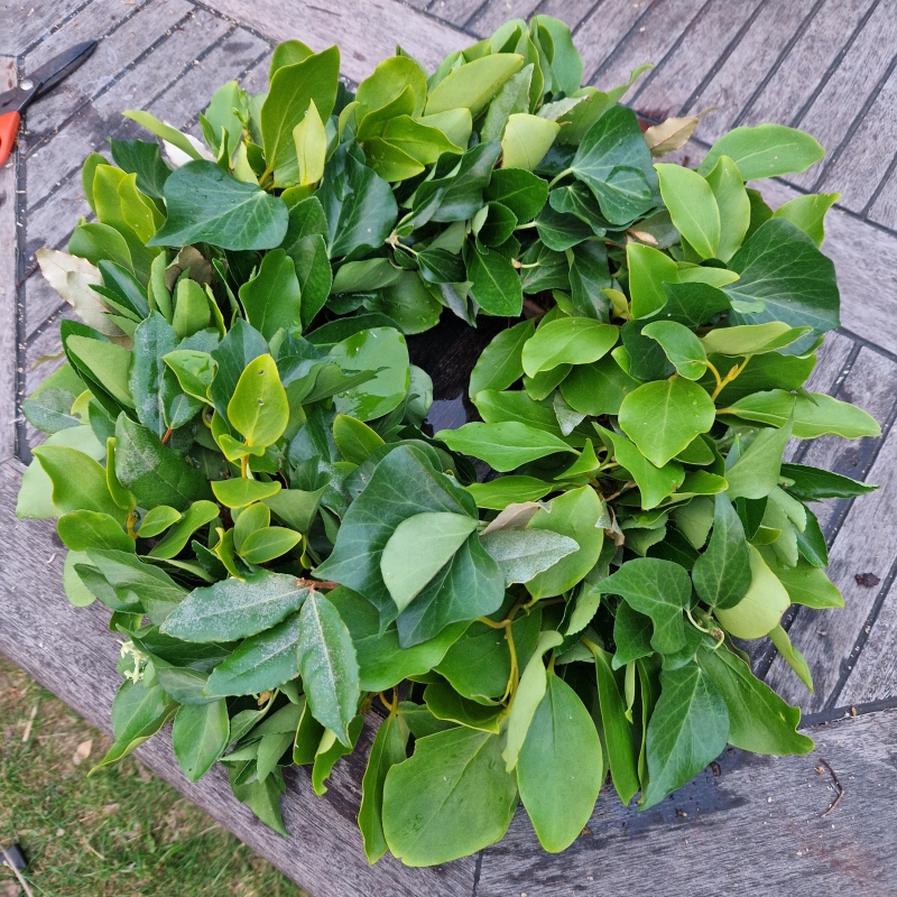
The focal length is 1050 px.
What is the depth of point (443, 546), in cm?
46.7
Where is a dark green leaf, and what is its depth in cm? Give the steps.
Location: (219, 211)
Edges: (165, 201), (286, 223)
Size in the image = sqrt((286 - 165)^2 + (223 - 201)^2) = 123 px
Real size: about 6.1 cm
Distance from the camera = focal length * real size / size in the image = 1050 * 6.1 / 123 = 52.1 cm
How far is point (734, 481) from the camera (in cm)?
50.0
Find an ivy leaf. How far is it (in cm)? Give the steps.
Location: (378, 524)
Edges: (369, 481), (461, 618)
Size in the image = sqrt((461 - 369)^2 + (618 - 481)^2) = 165 px
Real size: about 7.4 cm
Distance from the camera = focal length * real size / size in the image = 1050 * 7.4 / 165 = 47.1 cm
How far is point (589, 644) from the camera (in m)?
0.521
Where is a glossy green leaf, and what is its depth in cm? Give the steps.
Location: (560, 767)
Edges: (555, 852), (562, 680)
Size in the image = sqrt((562 - 555)^2 + (852 - 680)^2) = 172 px
Real size: about 8.3 cm
Distance from the camera = focal length * real size / size in the image = 1050 * 8.3 / 172 = 50.7 cm
